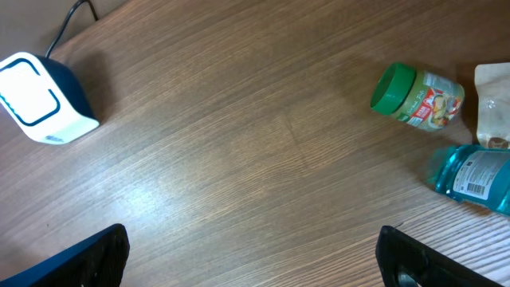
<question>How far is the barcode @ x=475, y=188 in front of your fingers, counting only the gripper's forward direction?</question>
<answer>170 mm</answer>
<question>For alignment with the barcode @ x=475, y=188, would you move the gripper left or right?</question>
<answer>right</answer>
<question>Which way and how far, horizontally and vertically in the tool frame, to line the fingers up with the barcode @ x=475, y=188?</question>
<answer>right 249 mm and down 95 mm</answer>
